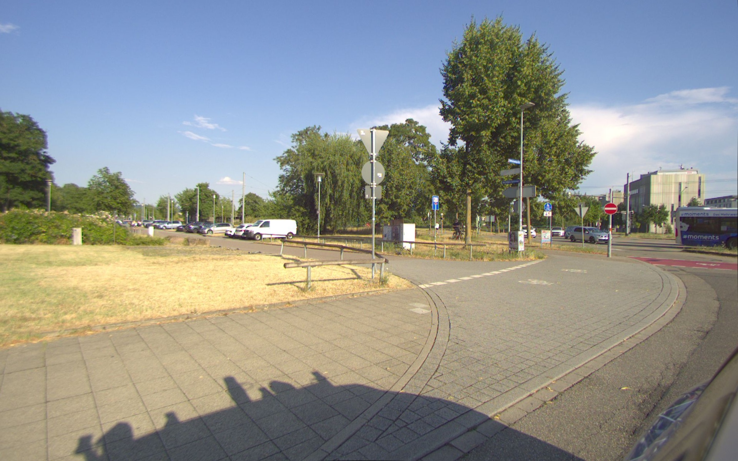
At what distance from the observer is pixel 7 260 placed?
10.9 metres

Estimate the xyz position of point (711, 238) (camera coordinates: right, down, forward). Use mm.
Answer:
(24424, 857, 26831)

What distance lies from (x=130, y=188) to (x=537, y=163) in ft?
116

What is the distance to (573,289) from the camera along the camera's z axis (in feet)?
29.1

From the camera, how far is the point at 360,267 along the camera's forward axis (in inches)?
465

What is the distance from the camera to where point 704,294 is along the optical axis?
8574 millimetres

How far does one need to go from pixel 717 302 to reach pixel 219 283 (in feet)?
33.5

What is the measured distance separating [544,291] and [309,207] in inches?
1440

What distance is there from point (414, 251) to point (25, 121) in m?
65.1

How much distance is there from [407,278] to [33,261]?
1083 centimetres

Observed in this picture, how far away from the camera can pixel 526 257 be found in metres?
17.0

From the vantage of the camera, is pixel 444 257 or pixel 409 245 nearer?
pixel 444 257

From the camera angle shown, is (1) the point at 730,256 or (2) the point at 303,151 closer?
(1) the point at 730,256

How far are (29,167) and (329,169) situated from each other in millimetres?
46789

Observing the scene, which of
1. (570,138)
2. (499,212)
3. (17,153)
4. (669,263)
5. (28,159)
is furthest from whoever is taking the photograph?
(499,212)

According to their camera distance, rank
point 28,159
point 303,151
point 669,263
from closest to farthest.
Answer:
point 669,263, point 303,151, point 28,159

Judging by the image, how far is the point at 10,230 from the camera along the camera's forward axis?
698 inches

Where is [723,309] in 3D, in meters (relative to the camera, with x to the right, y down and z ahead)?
(6.65, 1.49, 7.06)

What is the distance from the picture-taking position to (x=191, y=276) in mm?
8802

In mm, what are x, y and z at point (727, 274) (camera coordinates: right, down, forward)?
(11783, 1507, 12361)

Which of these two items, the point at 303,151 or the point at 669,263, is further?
the point at 303,151

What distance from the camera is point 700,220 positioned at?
1100 inches

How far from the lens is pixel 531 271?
12264mm
